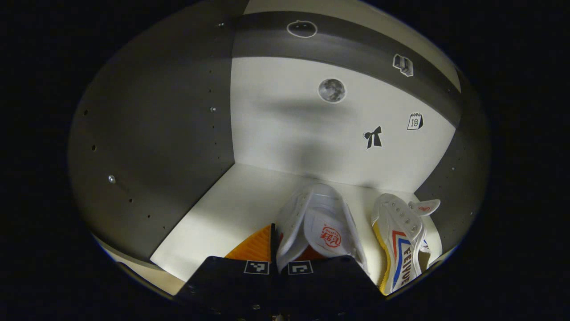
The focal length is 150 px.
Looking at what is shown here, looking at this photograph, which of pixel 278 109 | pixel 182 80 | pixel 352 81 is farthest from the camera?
pixel 278 109

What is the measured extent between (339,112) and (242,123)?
6.73 inches

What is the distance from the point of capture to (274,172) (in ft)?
0.918

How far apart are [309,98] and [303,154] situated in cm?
11.8

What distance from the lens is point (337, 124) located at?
212mm

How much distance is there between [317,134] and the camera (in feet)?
0.770

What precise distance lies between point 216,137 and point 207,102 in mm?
73

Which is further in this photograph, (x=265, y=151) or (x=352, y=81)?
(x=265, y=151)

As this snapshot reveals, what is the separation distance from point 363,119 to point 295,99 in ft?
0.378

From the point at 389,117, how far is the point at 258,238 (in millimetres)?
261

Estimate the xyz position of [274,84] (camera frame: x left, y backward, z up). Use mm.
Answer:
(13, -187, 133)

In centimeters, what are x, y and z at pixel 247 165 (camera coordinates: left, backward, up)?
(7.6, -29.4, -1.0)

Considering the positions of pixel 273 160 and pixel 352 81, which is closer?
pixel 352 81

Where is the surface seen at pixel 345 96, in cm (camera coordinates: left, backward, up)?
(-9.2, -17.7, 11.0)

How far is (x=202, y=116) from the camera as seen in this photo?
0.167 meters

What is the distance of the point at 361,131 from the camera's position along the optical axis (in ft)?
0.688

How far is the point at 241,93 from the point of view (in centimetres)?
20.7

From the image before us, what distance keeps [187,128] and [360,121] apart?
0.825ft

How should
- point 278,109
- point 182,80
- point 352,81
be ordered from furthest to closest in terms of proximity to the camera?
point 278,109 → point 352,81 → point 182,80

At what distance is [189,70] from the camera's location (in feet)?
0.343

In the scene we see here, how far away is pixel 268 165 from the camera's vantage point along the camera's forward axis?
11.61 inches

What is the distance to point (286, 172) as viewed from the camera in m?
0.292
